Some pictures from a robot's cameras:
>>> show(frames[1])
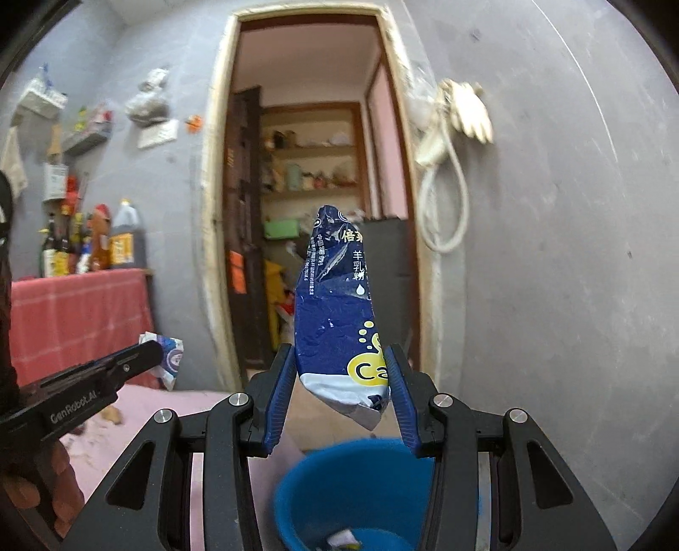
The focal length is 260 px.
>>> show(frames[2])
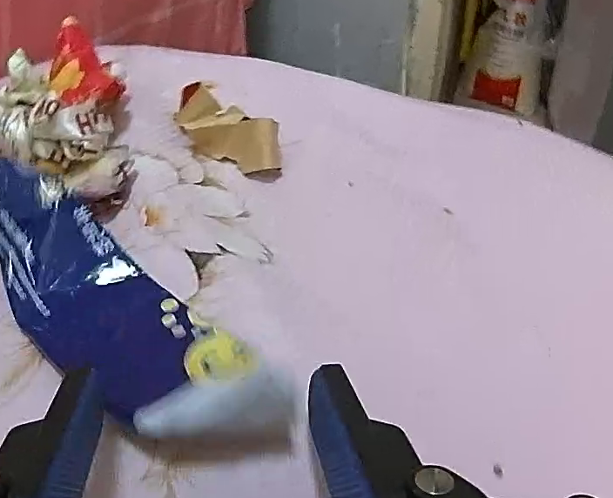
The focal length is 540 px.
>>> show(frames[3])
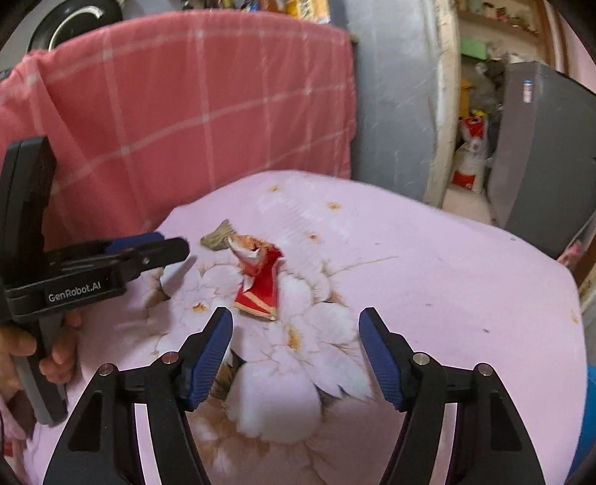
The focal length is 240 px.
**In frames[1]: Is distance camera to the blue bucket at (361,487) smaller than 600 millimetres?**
Yes.

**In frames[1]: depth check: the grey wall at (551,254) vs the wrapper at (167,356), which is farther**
The grey wall.

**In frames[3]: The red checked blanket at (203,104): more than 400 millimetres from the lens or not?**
No.

